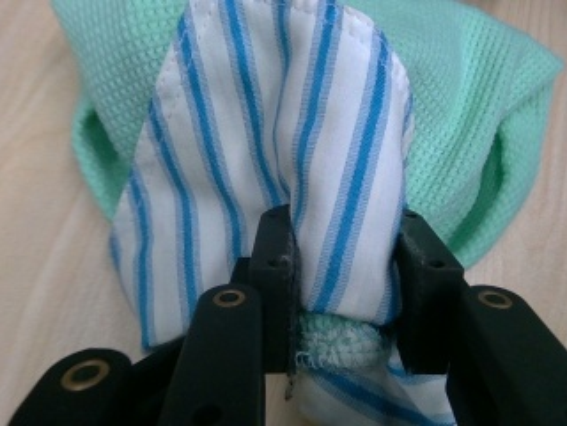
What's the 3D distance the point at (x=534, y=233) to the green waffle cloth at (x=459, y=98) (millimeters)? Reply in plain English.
My estimate is 71mm.
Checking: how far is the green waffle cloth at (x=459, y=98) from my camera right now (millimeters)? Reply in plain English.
Around 100mm.
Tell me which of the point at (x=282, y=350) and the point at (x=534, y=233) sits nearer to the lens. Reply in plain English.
That would be the point at (x=282, y=350).
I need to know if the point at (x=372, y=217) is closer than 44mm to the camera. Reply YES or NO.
NO
